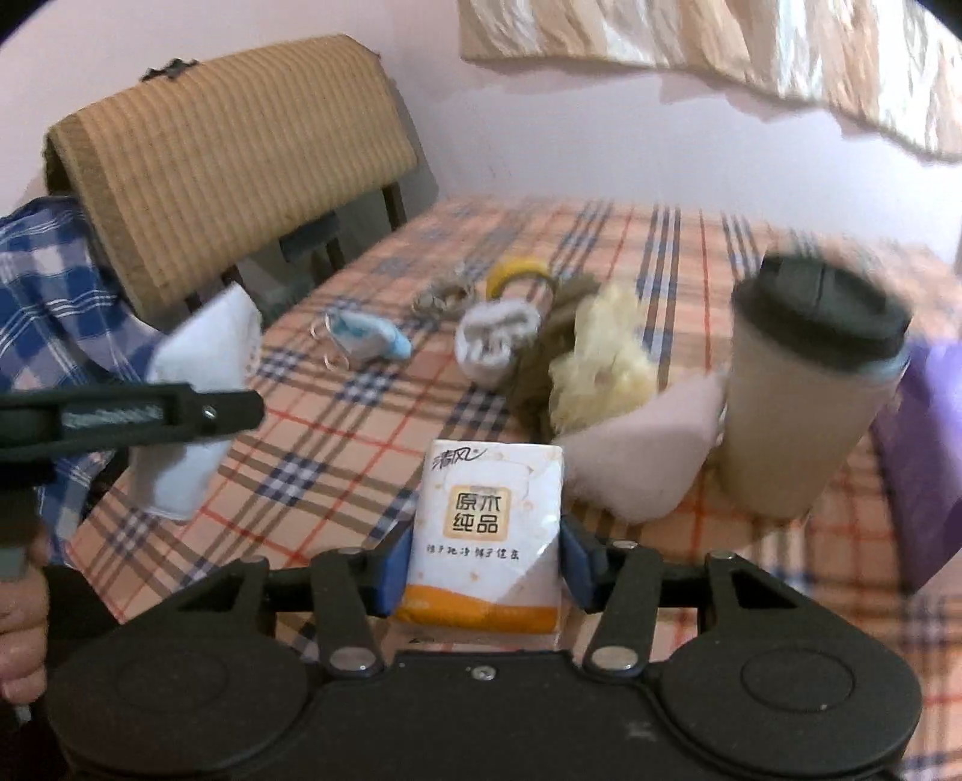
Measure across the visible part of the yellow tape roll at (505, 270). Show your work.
Real span ~ 5.1 cm
Edge pixels: (486, 280), (551, 273)
Apparent span = sqrt((551 - 486)**2 + (280 - 273)**2) = 65 px
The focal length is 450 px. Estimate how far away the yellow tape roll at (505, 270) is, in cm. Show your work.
Depth = focal length * real span / apparent span = 450 * 5.1 / 65 = 35.3 cm
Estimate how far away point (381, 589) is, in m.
0.093
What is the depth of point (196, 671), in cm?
4.7
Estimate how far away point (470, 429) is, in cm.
29.3
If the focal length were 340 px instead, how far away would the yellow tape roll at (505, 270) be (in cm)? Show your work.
Depth = focal length * real span / apparent span = 340 * 5.1 / 65 = 26.7 cm
